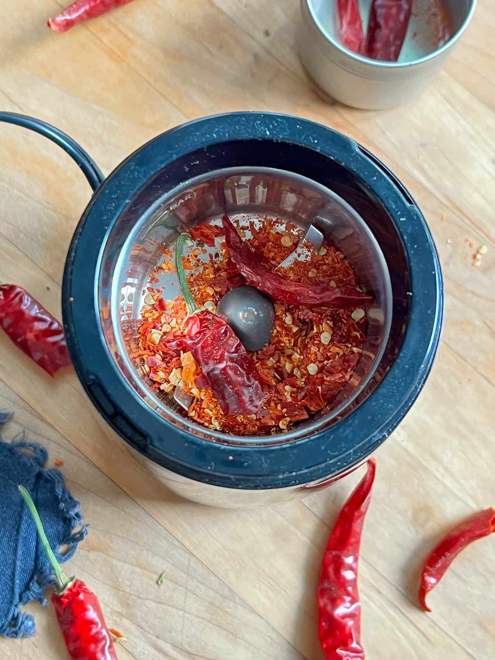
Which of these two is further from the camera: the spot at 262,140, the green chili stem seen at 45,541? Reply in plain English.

I'd go with the green chili stem seen at 45,541.

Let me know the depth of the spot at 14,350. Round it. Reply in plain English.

27 centimeters, roughly.

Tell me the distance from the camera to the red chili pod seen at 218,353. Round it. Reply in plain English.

About 25 centimeters from the camera.

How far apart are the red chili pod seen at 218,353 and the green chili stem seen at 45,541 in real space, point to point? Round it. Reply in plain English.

Approximately 7 centimeters.

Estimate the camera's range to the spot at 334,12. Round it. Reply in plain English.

That's 28 centimeters.

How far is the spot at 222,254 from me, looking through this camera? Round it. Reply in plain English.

About 26 centimeters from the camera.

